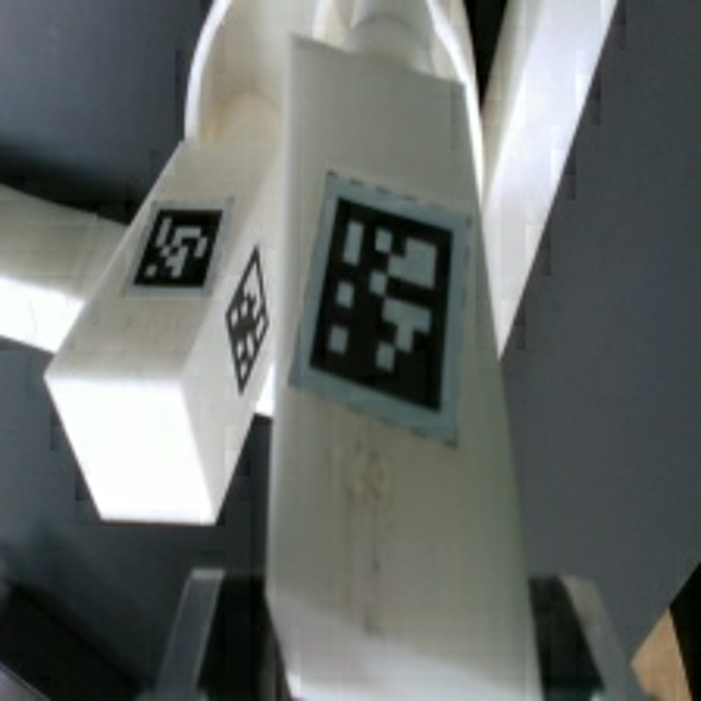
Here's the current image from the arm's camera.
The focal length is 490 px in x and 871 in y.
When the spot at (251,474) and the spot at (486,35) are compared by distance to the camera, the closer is the spot at (486,35).
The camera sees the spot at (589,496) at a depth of 27 cm.
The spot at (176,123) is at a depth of 20 cm.
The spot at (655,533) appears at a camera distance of 28 cm.
